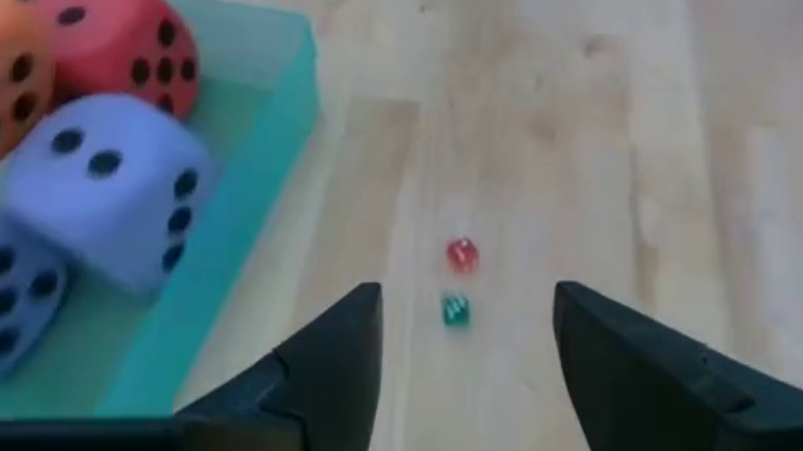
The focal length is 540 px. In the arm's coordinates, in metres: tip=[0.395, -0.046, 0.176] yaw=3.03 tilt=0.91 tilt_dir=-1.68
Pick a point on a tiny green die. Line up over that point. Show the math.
Tiny green die: at (453, 303)
Spot straight below the gripper: (445, 443)
Error right in the picture ≈ 0.006 m
Error up in the picture ≈ 0.069 m
Picture right, in the arm's axes = (cos(yaw), sin(yaw)) = (cos(3.03), sin(3.03)) = (-0.994, 0.111)
Picture up, in the arm's axes = (-sin(yaw), cos(yaw)) = (-0.111, -0.994)
Move = error right · picture right + error up · picture up = 0.006 · (-0.994, 0.111) + 0.069 · (-0.111, -0.994) = (-0.014, -0.068) m
Target = tip + move = (0.395, -0.046) + (-0.014, -0.068) = (0.381, -0.114) m
Distance to move = √((-0.014)² + (-0.068)²) = 0.069 m
Lined up before moving (within 0.02 m)? 0.069 ≥ 0.02, so no
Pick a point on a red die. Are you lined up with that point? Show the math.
Red die: at (126, 52)
Spot straight below the gripper: (445, 443)
Error right in the picture ≈ -0.176 m
Error up in the picture ≈ 0.194 m
Picture right, in the arm's axes = (cos(yaw), sin(yaw)) = (cos(3.03), sin(3.03)) = (-0.994, 0.111)
Picture up, in the arm's axes = (-sin(yaw), cos(yaw)) = (-0.111, -0.994)
Move = error right · picture right + error up · picture up = -0.176 · (-0.994, 0.111) + 0.194 · (-0.111, -0.994) = (0.153, -0.212) m
Target = tip + move = (0.395, -0.046) + (0.153, -0.212) = (0.548, -0.258) m
Distance to move = √(0.153² + (-0.212)²) = 0.261 m
Lined up (within 0.02 m)? 0.261 ≥ 0.02, so no
